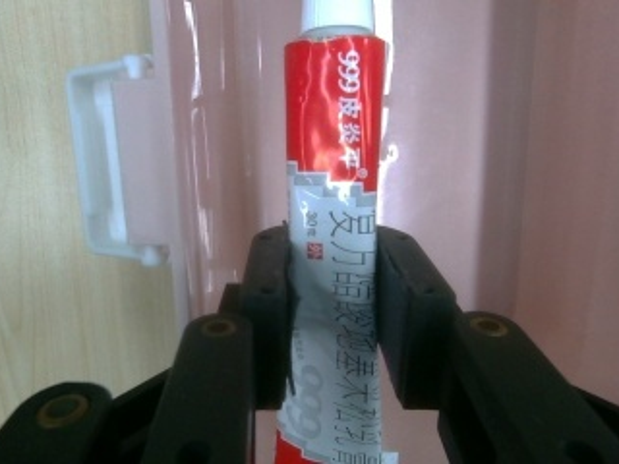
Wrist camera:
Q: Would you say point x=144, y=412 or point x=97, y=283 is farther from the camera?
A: Point x=97, y=283.
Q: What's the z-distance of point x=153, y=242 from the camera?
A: 80 millimetres.
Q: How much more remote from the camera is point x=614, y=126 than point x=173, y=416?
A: 117 millimetres.
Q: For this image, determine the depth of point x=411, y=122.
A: 207 millimetres.
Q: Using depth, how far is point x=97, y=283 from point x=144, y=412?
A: 170 millimetres.
